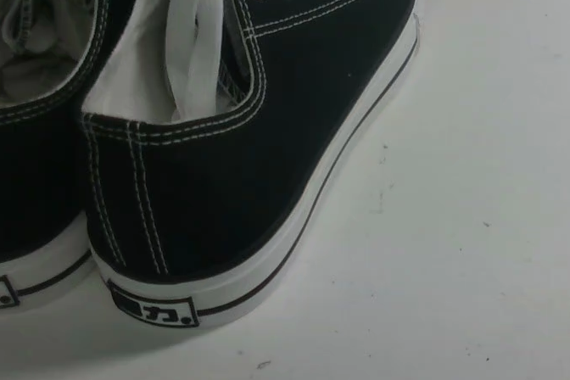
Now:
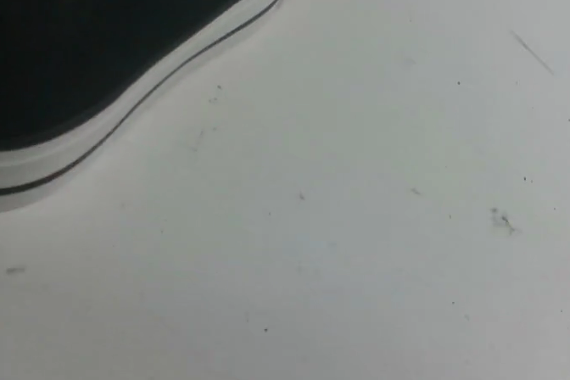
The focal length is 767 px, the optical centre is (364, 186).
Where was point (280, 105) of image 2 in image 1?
[443, 145]
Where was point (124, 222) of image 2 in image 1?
[338, 298]
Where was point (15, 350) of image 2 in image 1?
out of view
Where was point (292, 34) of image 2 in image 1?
[436, 72]
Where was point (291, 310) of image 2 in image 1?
[507, 338]
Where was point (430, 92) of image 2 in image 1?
out of view
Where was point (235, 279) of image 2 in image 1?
[448, 322]
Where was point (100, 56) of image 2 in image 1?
[275, 166]
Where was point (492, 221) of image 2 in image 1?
out of view
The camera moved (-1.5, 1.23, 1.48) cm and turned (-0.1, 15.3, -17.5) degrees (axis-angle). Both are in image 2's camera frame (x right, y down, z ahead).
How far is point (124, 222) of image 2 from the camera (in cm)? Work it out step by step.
Match in image 1: (338, 298)
Lens distortion: small
With the camera's turn undone = (338, 298) rotated by (0.1, -15.3, 17.5) degrees = (94, 256)
Shift in y = 256 - 222 = 34 px
Pixels from centre = 256 - 186 = 70 px
Depth = (focal length * move down - pixels from centre * move ahead) / shift = (767 * 1.23 - 70 * 1.48) / 34 = (943.41 - 103.6) / 34 = 839.81 / 34 = 24.7 cm
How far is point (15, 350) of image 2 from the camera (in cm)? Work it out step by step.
Match in image 1: out of view, so can't triangulate
Estimated depth ≈ 20.5 cm
